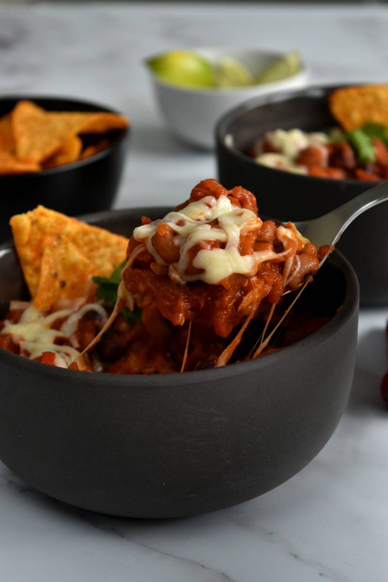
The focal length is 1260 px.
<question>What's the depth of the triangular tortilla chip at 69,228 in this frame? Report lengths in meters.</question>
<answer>0.540 meters.</answer>
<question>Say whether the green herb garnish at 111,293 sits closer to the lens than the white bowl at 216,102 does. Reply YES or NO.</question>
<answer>YES.</answer>
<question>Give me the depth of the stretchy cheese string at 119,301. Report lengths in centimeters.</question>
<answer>48.9 centimeters.</answer>
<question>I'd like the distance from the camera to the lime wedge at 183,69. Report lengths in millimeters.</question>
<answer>844 millimeters.</answer>
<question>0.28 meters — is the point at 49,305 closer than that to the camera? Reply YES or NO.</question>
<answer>NO.</answer>
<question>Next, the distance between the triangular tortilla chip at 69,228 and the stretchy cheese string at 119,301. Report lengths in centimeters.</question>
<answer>6.4 centimeters.</answer>
